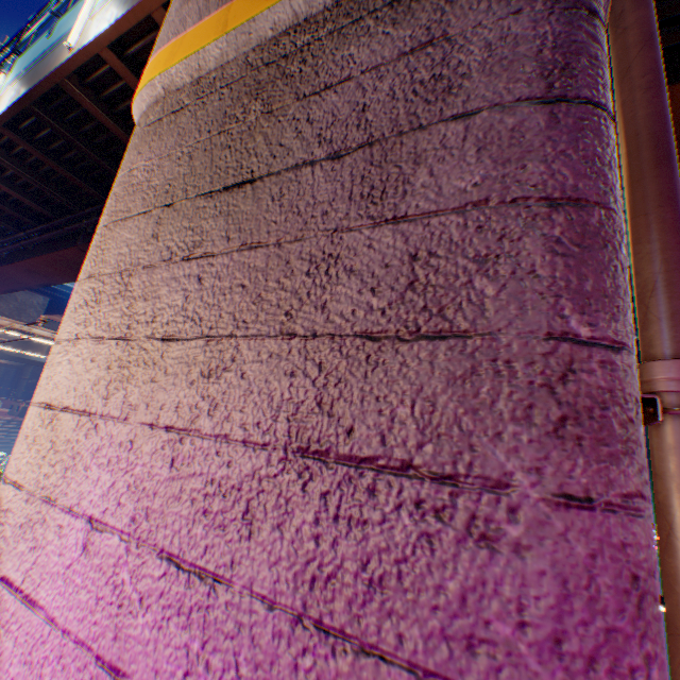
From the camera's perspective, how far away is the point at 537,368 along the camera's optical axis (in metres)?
0.86

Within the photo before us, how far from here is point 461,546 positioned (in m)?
0.80

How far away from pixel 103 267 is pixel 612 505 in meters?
2.57

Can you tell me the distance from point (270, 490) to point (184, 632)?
0.52 meters

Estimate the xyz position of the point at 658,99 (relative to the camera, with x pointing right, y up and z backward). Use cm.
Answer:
(157, 118, -167)

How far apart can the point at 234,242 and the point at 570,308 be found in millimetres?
1319

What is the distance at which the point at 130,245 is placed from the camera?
78.7 inches

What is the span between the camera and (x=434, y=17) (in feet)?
4.56

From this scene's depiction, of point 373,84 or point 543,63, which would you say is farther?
point 373,84

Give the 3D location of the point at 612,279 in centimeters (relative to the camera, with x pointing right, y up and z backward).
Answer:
(74, 16, -92)

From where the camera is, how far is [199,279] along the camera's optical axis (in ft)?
5.21

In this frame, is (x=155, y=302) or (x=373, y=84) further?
(x=155, y=302)

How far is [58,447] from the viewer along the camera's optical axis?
1.71 m

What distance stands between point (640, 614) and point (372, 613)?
575mm

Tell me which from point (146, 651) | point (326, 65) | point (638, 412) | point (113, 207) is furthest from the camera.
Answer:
point (113, 207)

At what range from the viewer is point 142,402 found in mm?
1508

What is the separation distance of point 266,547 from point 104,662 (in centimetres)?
78

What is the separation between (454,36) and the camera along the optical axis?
1.31 metres

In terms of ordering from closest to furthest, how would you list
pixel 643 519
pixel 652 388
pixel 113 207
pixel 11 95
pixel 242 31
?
pixel 643 519
pixel 652 388
pixel 242 31
pixel 113 207
pixel 11 95

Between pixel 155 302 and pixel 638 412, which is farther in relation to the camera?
pixel 155 302

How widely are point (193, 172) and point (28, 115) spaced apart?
1201 centimetres

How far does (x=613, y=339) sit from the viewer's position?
0.87m

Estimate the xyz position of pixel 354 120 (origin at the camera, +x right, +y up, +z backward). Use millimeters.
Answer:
(60, 919, -1424)
